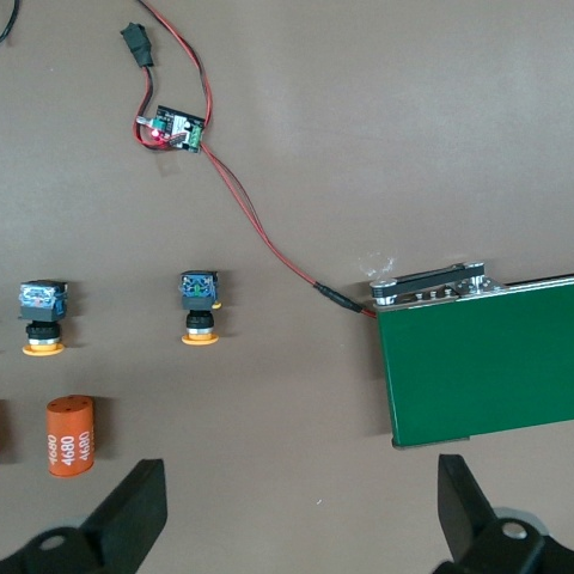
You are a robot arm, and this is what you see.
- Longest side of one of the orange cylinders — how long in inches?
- 3.4 inches.
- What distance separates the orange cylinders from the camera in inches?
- 19.8 inches.
